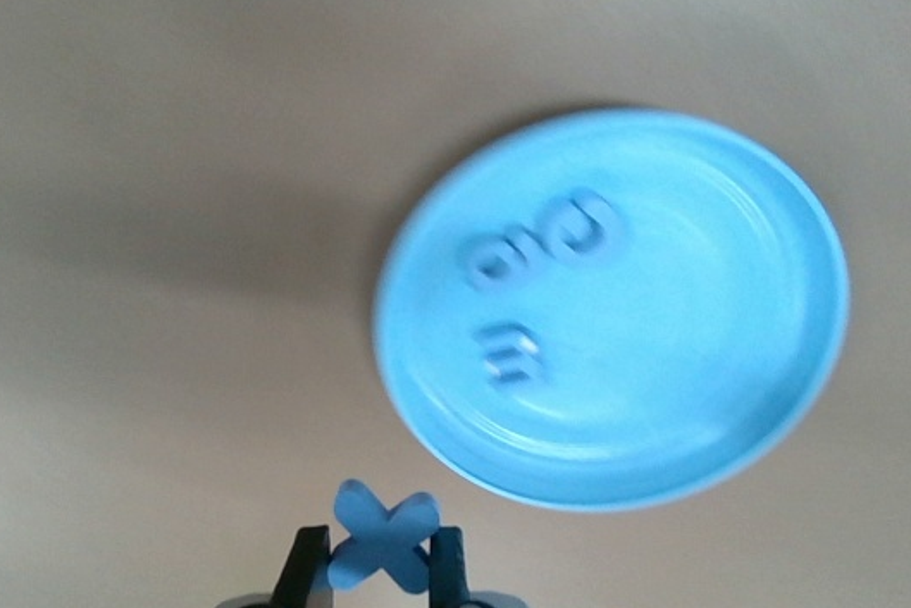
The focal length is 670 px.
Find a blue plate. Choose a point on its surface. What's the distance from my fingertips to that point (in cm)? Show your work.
Where the fingertips would meet: at (378, 564), depth ≈ 16.4 cm
Blue plate: at (612, 317), depth ≈ 30.4 cm
Forward = object depth - fingertip depth = 30.4 - 16.4 = 14.0 cm
Right of the fingertips ≈ 9.7 cm
Down from the fingertips ≈ -6.1 cm
Distance = √(forward² + right² + down²) = √(14.0² + 9.7² + (-6.1)²) = 18.1 cm
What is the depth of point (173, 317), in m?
0.323
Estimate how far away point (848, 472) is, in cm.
34.5
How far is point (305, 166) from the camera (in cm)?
28.3
